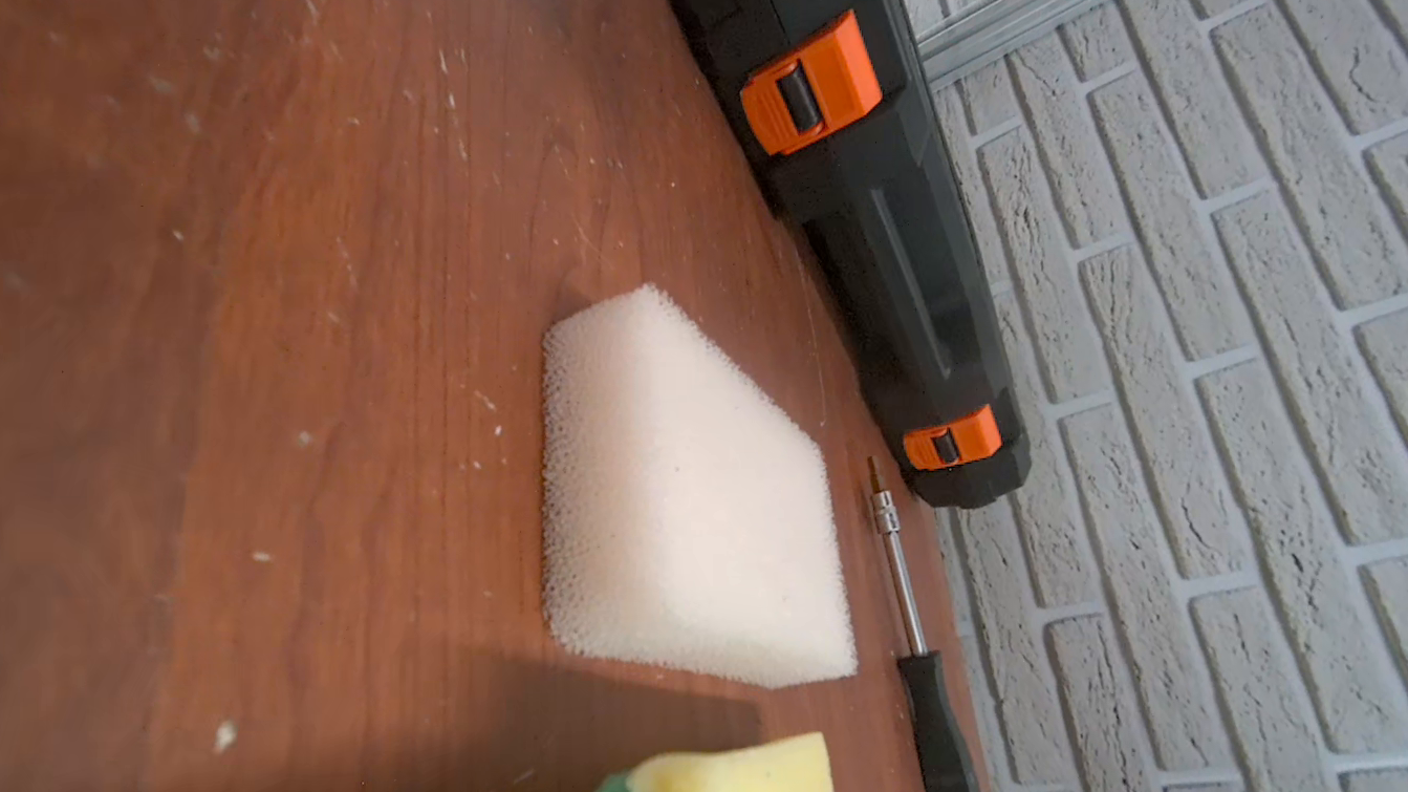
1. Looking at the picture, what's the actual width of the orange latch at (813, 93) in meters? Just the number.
0.036
